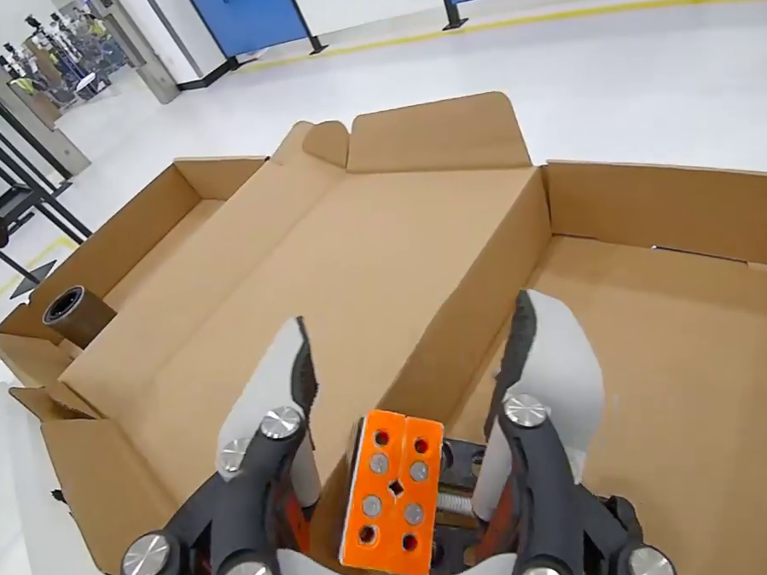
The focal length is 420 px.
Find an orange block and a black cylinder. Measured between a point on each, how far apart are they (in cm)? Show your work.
Orange block: at (396, 466), depth: about 15.7 cm
Black cylinder: at (78, 312), depth: about 40.7 cm
Offset across the image: about 32.7 cm
Depth offset = 40.7 - 15.7 = 25.0 cm
Straight-line distance = sqrt(offset across the image^2 + depth offset^2) = sqrt(32.7^2 + 25.0^2) = 41.2 cm
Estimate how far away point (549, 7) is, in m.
2.140
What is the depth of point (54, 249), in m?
2.663
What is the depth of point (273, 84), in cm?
314.0
